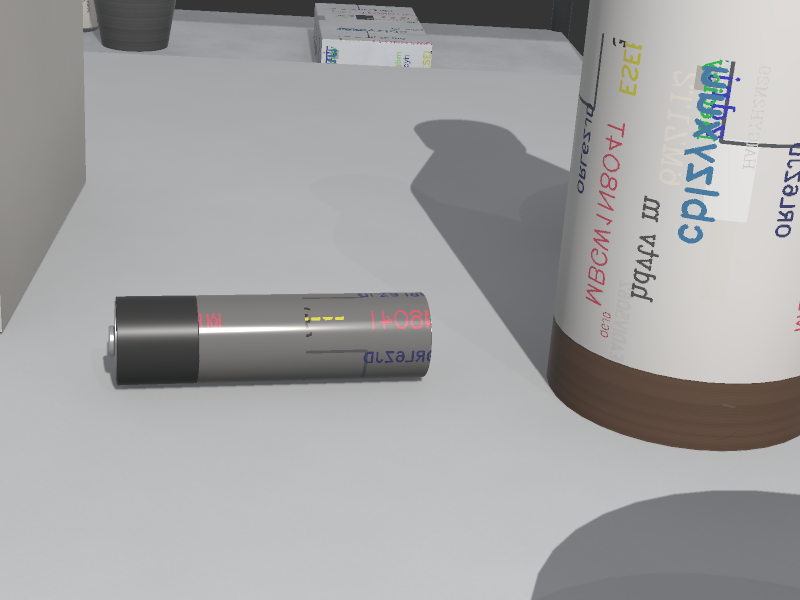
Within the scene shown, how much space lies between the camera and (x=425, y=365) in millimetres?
291

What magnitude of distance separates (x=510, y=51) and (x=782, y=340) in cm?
112.2

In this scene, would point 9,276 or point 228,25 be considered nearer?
point 9,276

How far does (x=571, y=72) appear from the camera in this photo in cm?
129.1

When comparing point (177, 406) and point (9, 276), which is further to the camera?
point (9, 276)

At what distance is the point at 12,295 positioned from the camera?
31.4cm

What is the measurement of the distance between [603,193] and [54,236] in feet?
0.525

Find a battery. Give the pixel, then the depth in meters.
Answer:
[269, 337], 0.282 meters

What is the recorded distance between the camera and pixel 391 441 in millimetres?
271

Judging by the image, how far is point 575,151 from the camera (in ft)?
0.922

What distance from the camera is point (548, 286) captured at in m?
0.356

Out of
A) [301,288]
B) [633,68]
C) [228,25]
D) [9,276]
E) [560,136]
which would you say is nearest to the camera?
[633,68]

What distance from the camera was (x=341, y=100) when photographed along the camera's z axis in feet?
1.722

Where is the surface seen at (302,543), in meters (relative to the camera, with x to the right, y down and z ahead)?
(-0.017, 0.041, 0.234)

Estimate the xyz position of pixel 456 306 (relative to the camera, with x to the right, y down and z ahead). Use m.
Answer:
(0.014, 0.002, 0.339)

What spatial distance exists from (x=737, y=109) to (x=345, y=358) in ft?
0.306

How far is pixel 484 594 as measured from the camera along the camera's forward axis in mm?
224

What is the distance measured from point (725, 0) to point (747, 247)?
0.046 m
